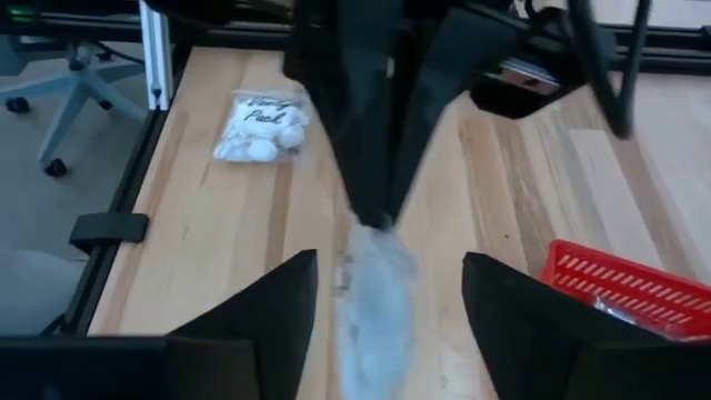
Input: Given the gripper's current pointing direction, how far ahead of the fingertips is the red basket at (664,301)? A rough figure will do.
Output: Looks like 14 centimeters.
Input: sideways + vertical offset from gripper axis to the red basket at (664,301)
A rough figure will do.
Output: Shift 24 centimeters to the right and 12 centimeters down.
